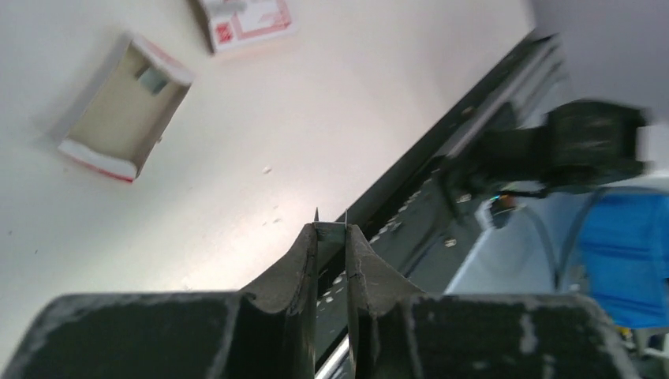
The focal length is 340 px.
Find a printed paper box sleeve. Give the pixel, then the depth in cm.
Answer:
[246, 17], 22.5 cm

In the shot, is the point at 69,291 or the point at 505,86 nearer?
the point at 69,291

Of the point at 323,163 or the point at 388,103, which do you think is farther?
the point at 388,103

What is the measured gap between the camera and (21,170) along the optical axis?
0.17 m

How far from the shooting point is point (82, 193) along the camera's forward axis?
7.18 inches

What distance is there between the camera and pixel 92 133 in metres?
0.18

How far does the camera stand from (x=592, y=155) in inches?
12.17

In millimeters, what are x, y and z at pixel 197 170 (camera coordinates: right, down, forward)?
(-90, -14, 220)

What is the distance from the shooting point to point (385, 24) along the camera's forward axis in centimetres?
32.6

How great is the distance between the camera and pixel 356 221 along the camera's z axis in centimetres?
30.9

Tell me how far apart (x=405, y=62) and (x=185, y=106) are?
223mm

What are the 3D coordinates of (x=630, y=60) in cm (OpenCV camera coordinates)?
(46.1, -20.7, 52.9)

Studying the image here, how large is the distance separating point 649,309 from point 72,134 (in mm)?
874

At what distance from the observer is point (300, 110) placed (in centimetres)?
26.8

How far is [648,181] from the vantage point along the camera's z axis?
1.055ft

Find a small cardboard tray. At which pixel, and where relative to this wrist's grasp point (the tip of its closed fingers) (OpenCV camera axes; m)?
[118, 110], offset (-0.122, -0.064, 0.042)

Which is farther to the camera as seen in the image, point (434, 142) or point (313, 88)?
point (434, 142)

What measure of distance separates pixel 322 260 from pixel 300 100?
13.5 centimetres

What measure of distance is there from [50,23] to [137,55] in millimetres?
39
